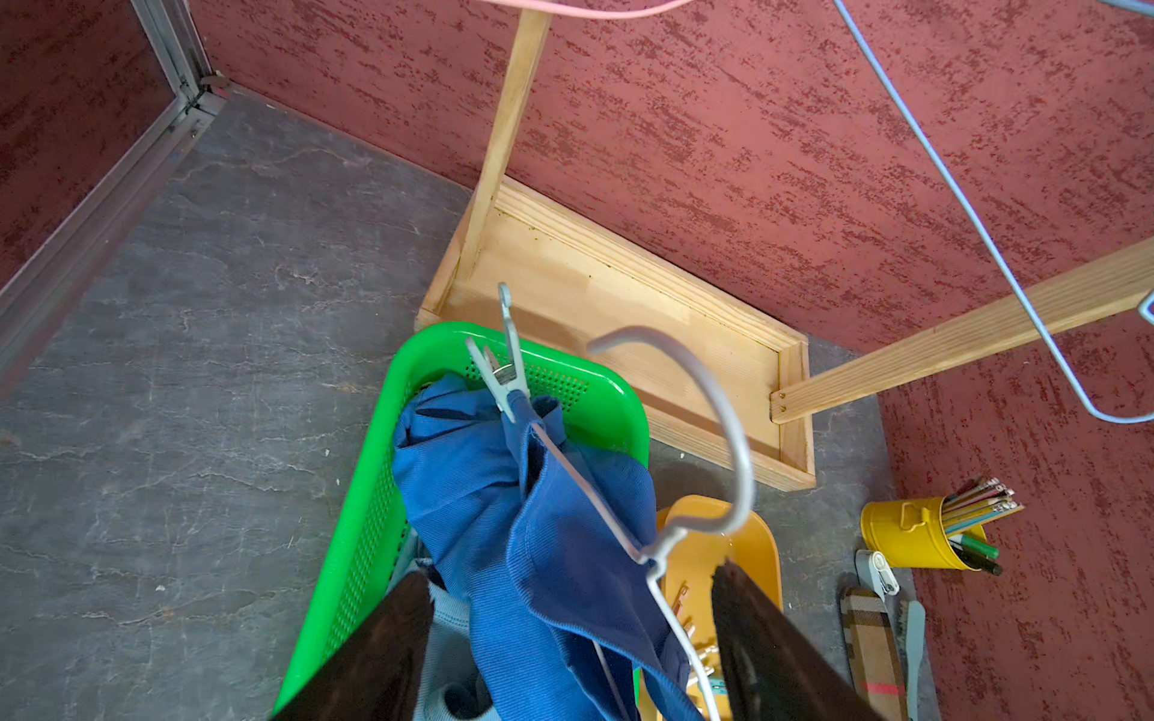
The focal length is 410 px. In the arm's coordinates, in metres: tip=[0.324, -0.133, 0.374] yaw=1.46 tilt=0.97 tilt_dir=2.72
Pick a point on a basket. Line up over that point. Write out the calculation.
Basket: pixel (606, 422)
Where the gripper would land: (426, 565)
Error right in the image ≈ 0.174 m
Error up in the image ≈ 0.139 m
Image right, in the arm's axes = (cos(yaw), sin(yaw)) = (cos(1.46), sin(1.46)) = (0.111, 0.994)
Image up, in the arm's axes = (-sin(yaw), cos(yaw)) = (-0.994, 0.111)
Move = error right × image right + error up × image up = 0.174 × (0.111, 0.994) + 0.139 × (-0.994, 0.111) = (-0.119, 0.188) m
New position = tip + move = (0.324, -0.133) + (-0.119, 0.188) = (0.205, 0.055) m
Length of the move = √((-0.119)² + 0.188²) = 0.222 m
Already lined up (within 0.02 m)? 0.222 ≥ 0.02, so no
